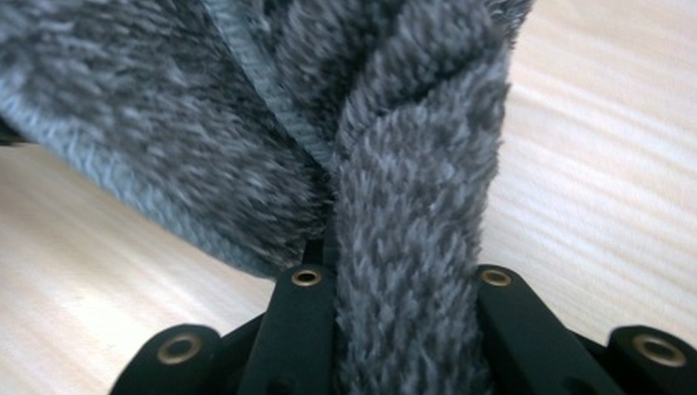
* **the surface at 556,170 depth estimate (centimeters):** 16.6
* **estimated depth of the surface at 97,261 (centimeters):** 16.6
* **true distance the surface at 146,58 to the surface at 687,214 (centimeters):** 21.3
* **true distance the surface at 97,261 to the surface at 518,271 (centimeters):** 19.0
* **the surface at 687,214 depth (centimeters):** 15.7
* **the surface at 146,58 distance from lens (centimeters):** 8.7
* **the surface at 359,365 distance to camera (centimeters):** 6.3
